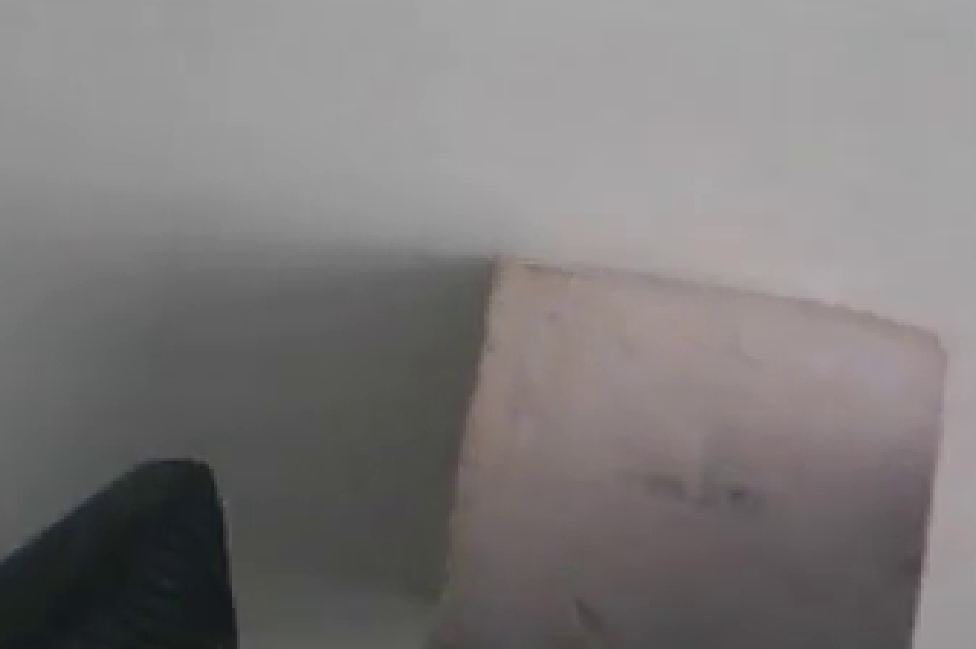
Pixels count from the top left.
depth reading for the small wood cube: 4.7 in.
